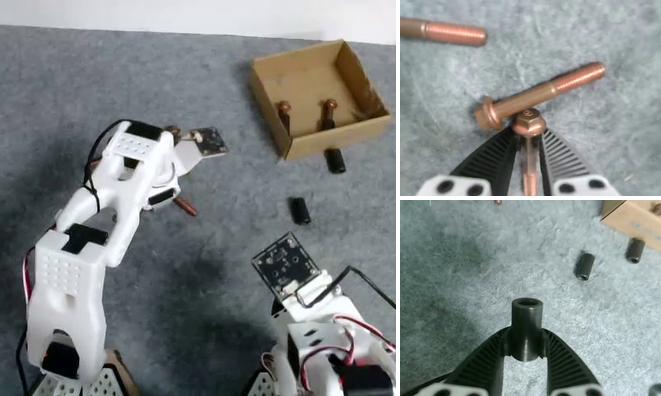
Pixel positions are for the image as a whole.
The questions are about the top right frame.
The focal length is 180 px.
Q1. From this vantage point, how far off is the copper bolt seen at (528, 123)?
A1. About 9.7 cm.

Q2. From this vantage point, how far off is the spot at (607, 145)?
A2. About 12.0 cm.

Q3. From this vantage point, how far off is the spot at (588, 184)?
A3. About 7.2 cm.

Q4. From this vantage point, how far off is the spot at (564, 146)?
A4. About 9.6 cm.

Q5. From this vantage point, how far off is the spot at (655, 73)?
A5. About 9.9 cm.

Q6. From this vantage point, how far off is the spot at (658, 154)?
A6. About 12.2 cm.

